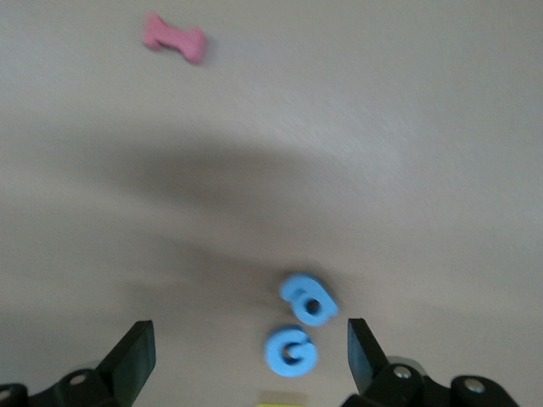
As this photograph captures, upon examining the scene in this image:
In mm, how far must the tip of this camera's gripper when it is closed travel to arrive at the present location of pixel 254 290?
47

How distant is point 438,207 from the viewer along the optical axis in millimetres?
203

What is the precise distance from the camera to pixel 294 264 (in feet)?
0.682

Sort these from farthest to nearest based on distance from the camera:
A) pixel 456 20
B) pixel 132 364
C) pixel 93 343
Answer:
pixel 93 343 > pixel 456 20 > pixel 132 364

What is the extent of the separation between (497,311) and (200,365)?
0.657ft

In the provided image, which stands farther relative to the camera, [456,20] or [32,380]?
[32,380]

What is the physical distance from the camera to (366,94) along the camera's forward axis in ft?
0.630

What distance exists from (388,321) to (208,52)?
0.201 m

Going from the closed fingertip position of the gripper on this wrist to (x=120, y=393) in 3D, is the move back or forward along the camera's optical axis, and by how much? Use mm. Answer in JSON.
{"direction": "back", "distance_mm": 49}

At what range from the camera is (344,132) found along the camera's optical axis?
19.5 cm

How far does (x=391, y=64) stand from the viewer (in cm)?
18.9

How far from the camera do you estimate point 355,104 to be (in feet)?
0.633

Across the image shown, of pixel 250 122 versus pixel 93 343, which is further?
pixel 93 343

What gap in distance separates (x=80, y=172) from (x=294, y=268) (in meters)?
0.143

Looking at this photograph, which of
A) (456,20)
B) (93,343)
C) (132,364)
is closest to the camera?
(132,364)

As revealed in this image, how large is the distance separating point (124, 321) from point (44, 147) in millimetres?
119

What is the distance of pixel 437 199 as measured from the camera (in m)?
0.203

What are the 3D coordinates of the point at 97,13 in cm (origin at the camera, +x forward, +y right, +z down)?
(18.2, -9.8, -10.7)

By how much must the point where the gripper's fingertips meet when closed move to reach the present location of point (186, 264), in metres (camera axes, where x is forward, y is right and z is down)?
(0.043, -0.044, -0.022)

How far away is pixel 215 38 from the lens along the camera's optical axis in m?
0.186

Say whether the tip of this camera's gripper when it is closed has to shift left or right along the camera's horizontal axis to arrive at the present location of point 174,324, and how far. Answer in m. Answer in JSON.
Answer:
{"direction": "left", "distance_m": 0.054}

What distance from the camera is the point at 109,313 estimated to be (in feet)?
0.692

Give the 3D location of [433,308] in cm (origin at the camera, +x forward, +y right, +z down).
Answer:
(21.4, 10.5, 6.8)

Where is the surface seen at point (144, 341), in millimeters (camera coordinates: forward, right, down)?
(138, -54, 58)

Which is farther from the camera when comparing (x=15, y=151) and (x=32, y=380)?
(x=32, y=380)

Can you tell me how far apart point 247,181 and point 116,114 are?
8.6 centimetres

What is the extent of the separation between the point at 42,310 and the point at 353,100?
23.5 cm
